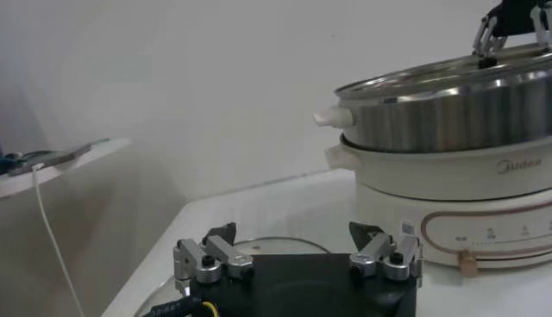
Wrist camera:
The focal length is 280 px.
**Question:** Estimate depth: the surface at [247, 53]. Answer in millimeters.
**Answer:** 674

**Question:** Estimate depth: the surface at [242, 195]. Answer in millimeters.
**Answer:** 715

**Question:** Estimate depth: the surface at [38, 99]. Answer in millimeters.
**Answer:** 702

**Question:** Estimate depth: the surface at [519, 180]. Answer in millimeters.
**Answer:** 265

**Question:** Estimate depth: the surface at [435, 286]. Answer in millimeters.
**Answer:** 306

